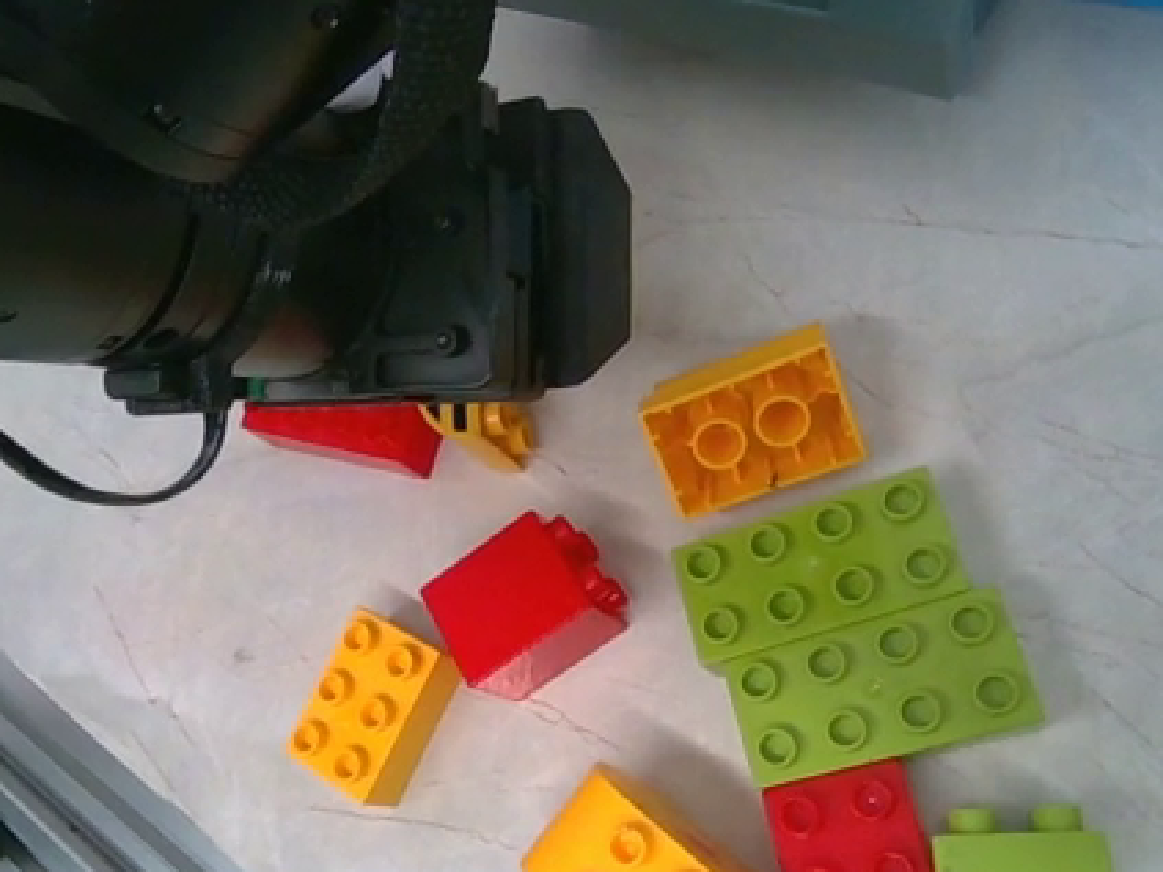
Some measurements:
Q1. If the two vertical halves of the frame changed places, would the orange flat brick at (375, 705) be found to the left of the centre line?
A1. No

Q2. Pulling the orange flat brick at (375, 705) toward the side edge of the photo it's farthest from: left or right?
A2. Right

